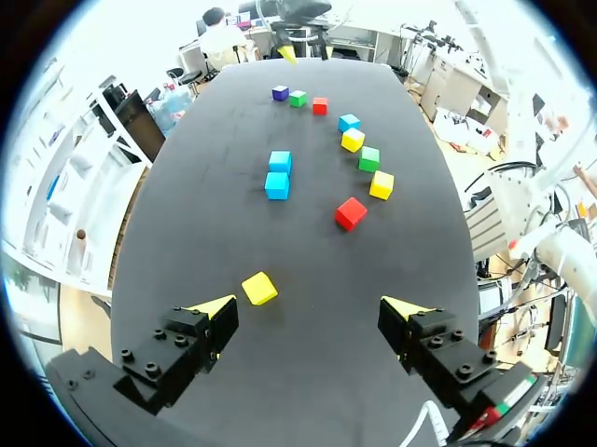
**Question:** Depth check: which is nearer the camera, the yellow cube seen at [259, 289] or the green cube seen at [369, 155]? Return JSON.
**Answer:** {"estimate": "yellow cube"}

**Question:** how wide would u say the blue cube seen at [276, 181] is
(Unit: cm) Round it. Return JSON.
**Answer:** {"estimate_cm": 3}

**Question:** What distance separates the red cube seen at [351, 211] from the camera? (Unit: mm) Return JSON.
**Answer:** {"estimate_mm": 259}

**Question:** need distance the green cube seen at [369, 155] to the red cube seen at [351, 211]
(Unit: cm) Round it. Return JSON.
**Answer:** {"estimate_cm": 11}

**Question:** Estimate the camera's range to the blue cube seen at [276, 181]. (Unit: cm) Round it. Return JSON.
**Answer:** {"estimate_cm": 28}

